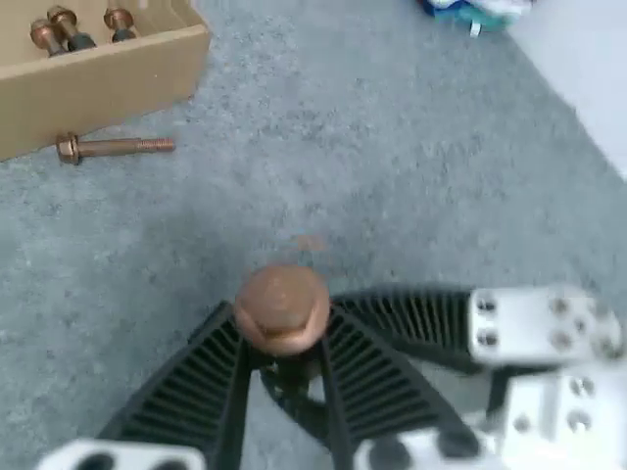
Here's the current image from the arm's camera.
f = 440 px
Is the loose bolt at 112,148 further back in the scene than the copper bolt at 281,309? yes
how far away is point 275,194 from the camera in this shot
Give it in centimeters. 34.1
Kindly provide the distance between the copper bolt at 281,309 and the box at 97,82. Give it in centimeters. 22.9
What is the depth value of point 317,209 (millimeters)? 351
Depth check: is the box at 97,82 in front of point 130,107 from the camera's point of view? yes
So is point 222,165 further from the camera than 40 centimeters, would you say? no
